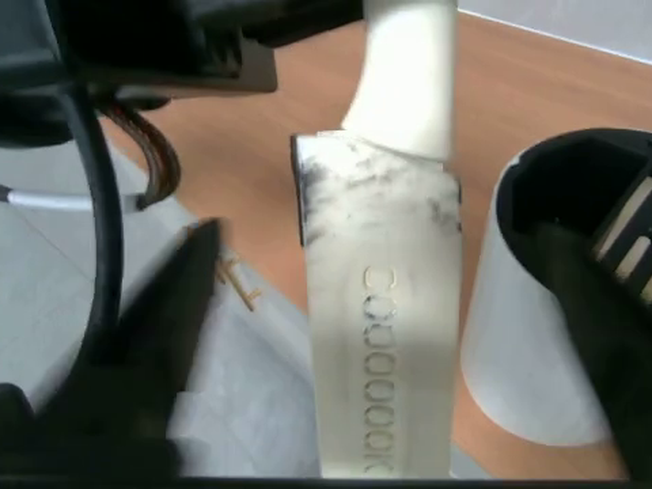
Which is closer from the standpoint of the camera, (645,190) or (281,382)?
(645,190)

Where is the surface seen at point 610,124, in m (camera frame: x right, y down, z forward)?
(0.384, -0.162, 0.576)

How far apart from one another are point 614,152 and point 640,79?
1.594ft

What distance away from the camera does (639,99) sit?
60.0 cm

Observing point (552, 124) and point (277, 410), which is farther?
point (277, 410)

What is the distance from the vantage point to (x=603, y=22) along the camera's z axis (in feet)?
2.021

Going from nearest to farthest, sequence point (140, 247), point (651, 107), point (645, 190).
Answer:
1. point (645, 190)
2. point (651, 107)
3. point (140, 247)

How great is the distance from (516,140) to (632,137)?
0.337 meters

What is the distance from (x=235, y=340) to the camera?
4.705ft

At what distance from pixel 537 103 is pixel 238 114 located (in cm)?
47.8

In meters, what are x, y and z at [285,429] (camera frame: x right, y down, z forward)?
(-0.109, 0.508, 1.220)

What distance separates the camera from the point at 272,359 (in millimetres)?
1357

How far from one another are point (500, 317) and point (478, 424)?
145 mm

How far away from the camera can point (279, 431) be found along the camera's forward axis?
1223mm

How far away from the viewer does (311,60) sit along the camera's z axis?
2.762 ft

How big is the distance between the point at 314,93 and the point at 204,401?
0.982 metres

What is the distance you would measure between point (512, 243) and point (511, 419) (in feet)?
0.569

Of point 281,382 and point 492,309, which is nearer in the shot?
point 492,309

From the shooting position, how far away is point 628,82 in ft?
2.064

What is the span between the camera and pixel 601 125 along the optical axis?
57.9 centimetres

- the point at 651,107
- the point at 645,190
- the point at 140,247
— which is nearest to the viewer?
the point at 645,190

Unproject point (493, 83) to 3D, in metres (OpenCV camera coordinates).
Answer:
(0.259, -0.249, 0.672)

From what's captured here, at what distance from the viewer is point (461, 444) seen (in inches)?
14.37
